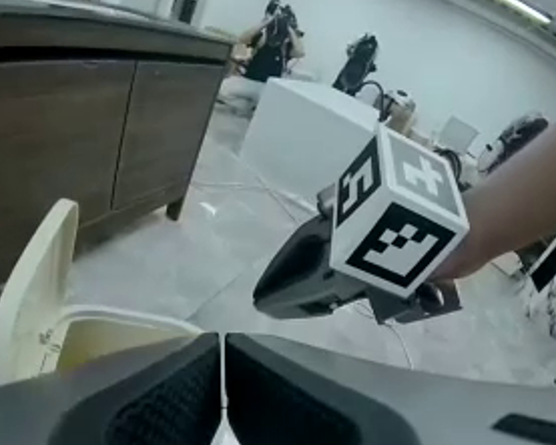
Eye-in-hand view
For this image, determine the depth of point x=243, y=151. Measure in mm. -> 1990 mm
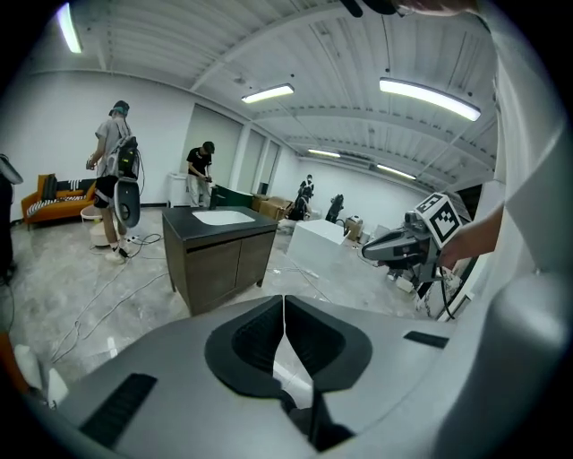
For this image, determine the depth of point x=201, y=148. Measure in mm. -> 2166 mm
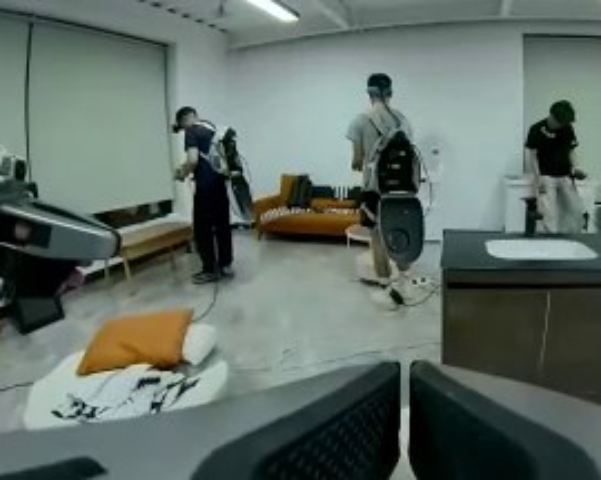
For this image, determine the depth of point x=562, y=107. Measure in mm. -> 2297 mm
